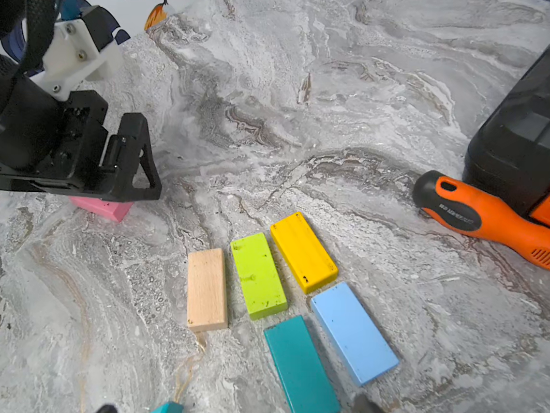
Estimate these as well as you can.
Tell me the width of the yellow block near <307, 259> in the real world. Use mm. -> Just about 31 mm.
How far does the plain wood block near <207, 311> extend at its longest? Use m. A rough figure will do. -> Maybe 0.06 m.
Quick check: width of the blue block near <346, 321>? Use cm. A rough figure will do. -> Somewhere near 3 cm.
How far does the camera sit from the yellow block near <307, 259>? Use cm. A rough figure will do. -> The camera is 25 cm from the yellow block near <307, 259>.
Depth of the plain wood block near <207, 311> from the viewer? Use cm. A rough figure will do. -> Approximately 24 cm.
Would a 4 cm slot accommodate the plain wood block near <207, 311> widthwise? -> yes
